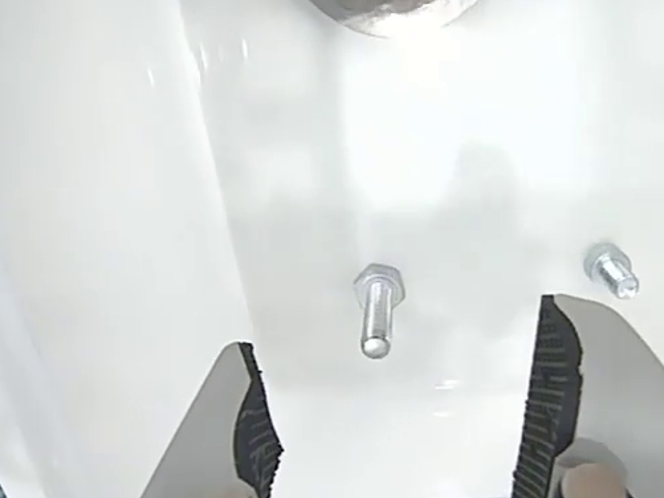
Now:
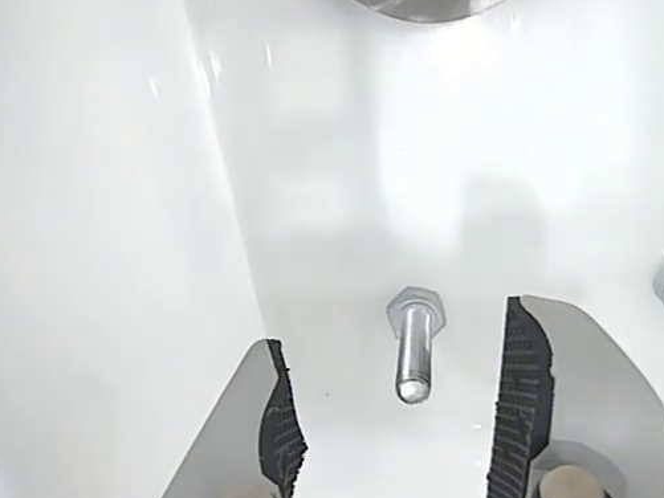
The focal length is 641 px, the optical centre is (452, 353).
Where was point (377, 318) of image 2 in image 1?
[344, 289]
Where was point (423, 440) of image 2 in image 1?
[384, 391]
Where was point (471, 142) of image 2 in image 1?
[426, 138]
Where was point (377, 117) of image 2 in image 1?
[345, 115]
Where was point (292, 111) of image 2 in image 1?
[272, 109]
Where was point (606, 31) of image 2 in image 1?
[540, 46]
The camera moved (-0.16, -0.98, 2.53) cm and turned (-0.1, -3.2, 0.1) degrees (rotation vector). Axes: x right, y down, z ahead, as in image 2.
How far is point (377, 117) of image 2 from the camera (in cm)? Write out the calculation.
In image 1: (345, 115)
Lens distortion: small
Without the rotation = (345, 115) rotated by (0.1, 3.2, -0.1) degrees = (381, 116)
Shift in x = 381 - 377 = 4 px, too small to triangulate
Depth by eye: about 14.5 cm
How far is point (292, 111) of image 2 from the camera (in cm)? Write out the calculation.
In image 1: (272, 109)
Lens distortion: small
Without the rotation = (272, 109) rotated by (0.1, 3.2, -0.1) degrees = (310, 111)
Shift in x = 310 - 292 = 18 px
Pixels from centre = 310 - 452 = -142 px
Depth = (focal length * move right - pixels from centre * move ahead) / shift = (641 * (-0.16) - (-142) * 2.53) / 18 = (-102.56 - (-359.26)) / 18 = 256.7 / 18 = 14.3 cm
